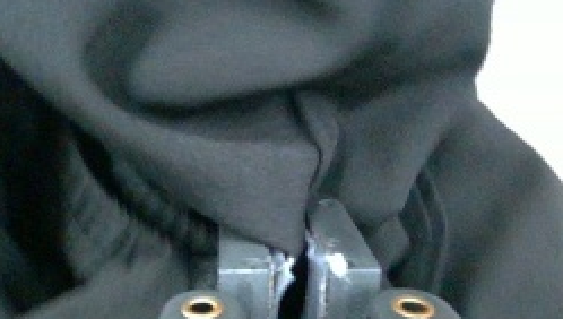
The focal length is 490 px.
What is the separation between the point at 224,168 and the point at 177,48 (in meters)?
0.022

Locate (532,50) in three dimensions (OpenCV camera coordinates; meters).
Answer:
(0.103, -0.044, 0.216)

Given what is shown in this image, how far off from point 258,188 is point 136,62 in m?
0.030

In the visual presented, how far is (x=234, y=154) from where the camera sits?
0.084 m

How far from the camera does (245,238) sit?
0.084 metres

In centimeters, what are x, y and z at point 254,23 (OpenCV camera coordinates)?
(-0.5, -2.3, 8.6)

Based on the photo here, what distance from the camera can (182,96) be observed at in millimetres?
83

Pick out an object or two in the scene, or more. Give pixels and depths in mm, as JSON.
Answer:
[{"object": "black cloth", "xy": [154, 69], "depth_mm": 83}]

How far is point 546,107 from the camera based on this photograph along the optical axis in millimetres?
205

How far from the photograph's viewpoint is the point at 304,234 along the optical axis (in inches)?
3.35

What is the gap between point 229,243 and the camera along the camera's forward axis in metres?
0.083

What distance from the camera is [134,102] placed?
84 mm

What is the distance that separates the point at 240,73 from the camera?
0.084 meters

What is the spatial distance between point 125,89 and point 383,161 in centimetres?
5.6
